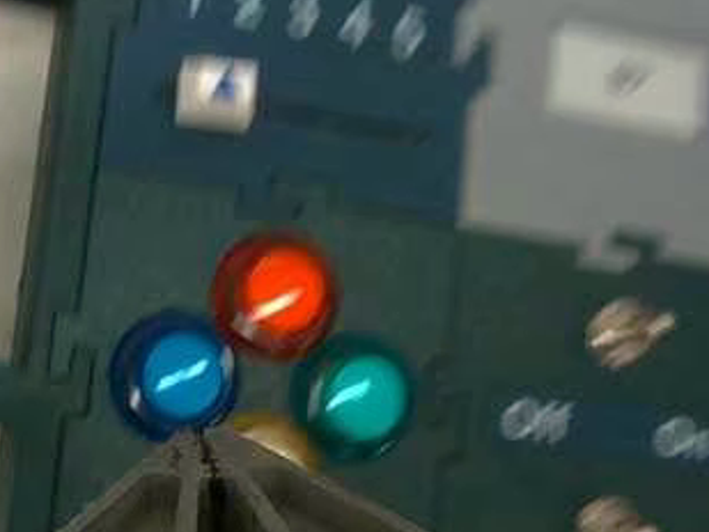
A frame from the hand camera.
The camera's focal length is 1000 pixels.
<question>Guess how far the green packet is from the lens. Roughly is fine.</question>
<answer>Can't see any green packet</answer>
<question>Find the blue button and give the pixel.</question>
<answer>(170,374)</answer>
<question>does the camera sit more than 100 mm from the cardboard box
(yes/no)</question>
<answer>Not in this picture</answer>
